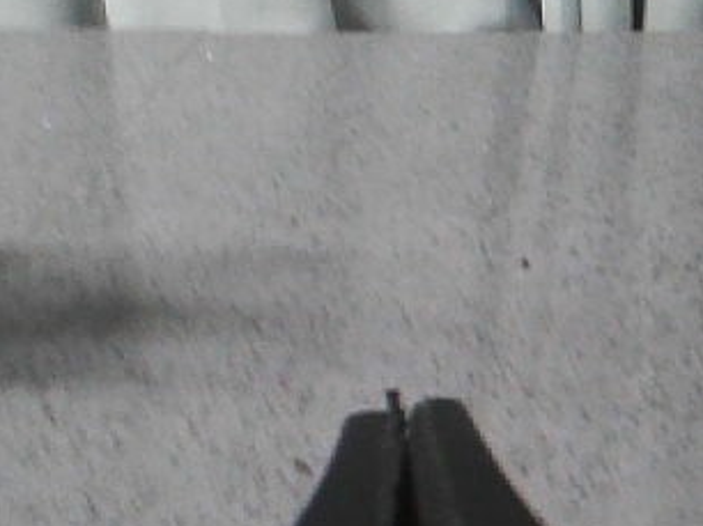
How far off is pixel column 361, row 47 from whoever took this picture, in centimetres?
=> ~57.2 cm.
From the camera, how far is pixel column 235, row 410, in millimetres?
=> ~312 mm.
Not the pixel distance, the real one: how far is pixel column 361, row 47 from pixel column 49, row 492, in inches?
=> ~13.4 in.
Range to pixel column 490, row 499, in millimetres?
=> ~92 mm.
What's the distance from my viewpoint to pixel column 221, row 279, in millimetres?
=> ~376 mm.
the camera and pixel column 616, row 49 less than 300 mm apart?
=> Nope.
